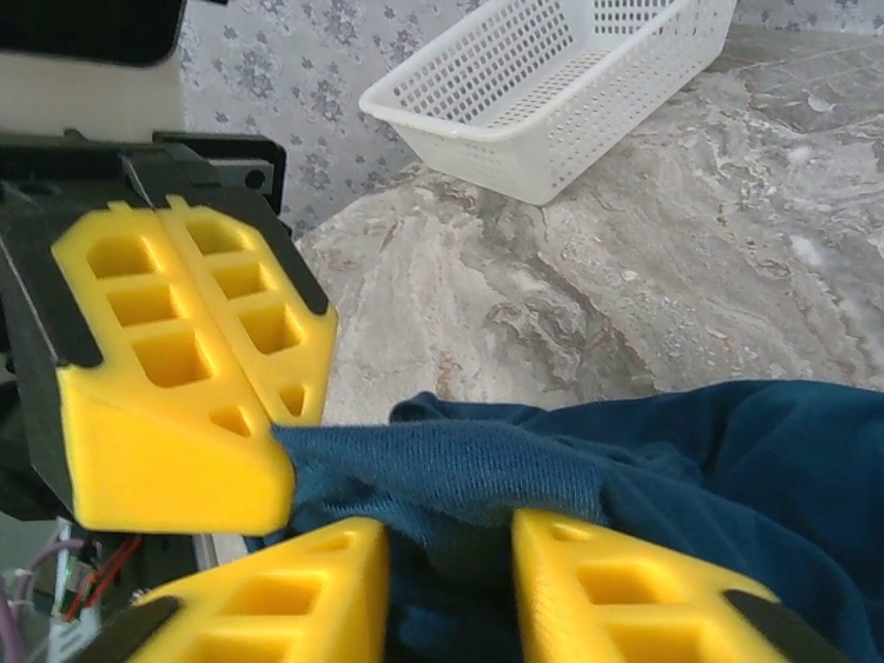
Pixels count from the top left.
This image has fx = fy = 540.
the cloth near (753, 477) left-right relation to gripper: right
the cloth near (753, 477) along-axis offset from the jaw tips: 12 cm
